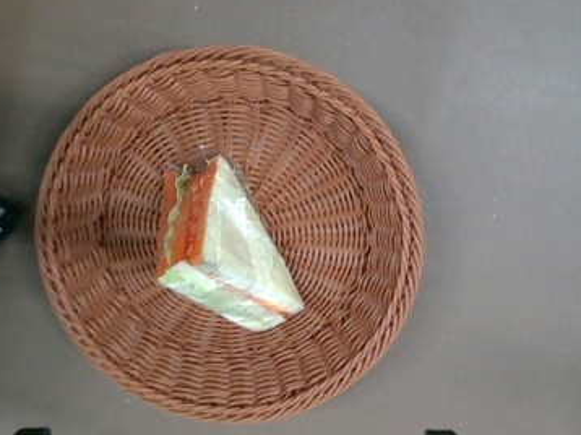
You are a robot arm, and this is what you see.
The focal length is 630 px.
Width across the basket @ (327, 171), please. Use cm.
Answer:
28.9
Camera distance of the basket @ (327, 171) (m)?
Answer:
0.498
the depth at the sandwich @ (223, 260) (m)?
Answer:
0.409
